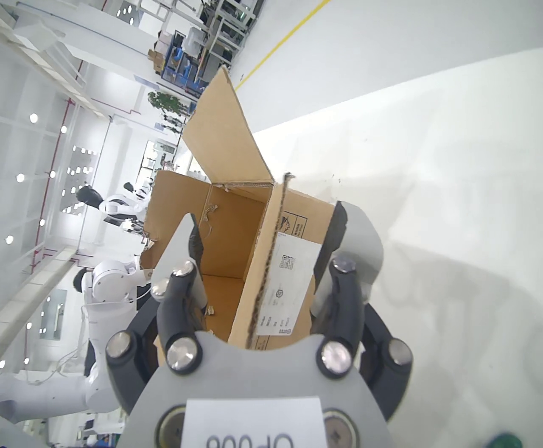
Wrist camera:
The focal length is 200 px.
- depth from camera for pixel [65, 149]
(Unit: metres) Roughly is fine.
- 5.62 metres
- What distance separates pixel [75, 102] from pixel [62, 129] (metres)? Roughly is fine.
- 0.92 metres
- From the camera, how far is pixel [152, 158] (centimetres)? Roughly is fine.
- 655 centimetres
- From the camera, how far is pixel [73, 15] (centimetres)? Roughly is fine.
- 428 centimetres
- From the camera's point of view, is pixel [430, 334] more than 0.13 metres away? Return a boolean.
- true
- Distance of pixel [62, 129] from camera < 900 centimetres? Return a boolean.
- true
